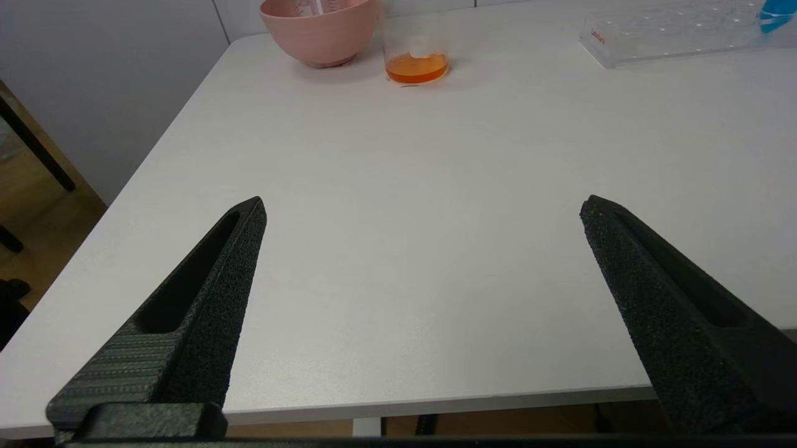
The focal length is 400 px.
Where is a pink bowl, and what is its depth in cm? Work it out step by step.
Location: (325, 38)
Edges: (271, 33), (372, 33)
Span in the image = 372 − 271 = 101 px
True span ≈ 12.1 cm
Distance from the camera = focal length × true span ÷ span in the image = 400 × 12.1 ÷ 101 = 47.9 cm
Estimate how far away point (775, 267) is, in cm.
23.8
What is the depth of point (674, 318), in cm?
8.0
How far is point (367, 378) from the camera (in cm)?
22.1
